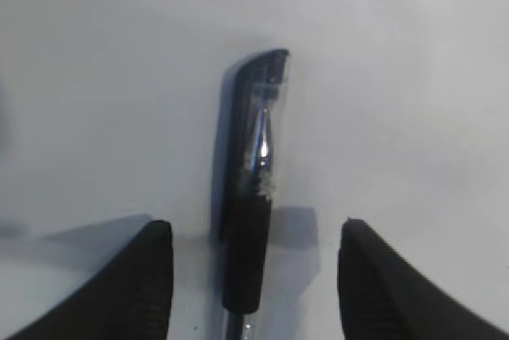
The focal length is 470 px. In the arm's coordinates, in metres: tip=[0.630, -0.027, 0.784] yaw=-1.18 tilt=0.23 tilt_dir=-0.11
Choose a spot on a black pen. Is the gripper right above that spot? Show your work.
Black pen: pixel (253, 194)
Going straight down, the gripper lands at: (257, 253)
Error right in the image ≈ -0.001 m
Error up in the image ≈ 0.016 m
Image right, in the arm's axes = (cos(yaw), sin(yaw)) = (cos(-1.18), sin(-1.18)) = (0.381, -0.925)
Image up, in the arm's axes = (-sin(yaw), cos(yaw)) = (0.925, 0.381)
Move = error right × image right + error up × image up = -0.001 × (0.381, -0.925) + 0.016 × (0.925, 0.381) = (0.014, 0.007) m
Target = tip + move = (0.630, -0.027) + (0.014, 0.007) = (0.644, -0.020) m
Length of the move = √(0.014² + 0.007²) = 0.016 m
Lined up (within 0.02 m)? 0.016 < 0.02, so yes
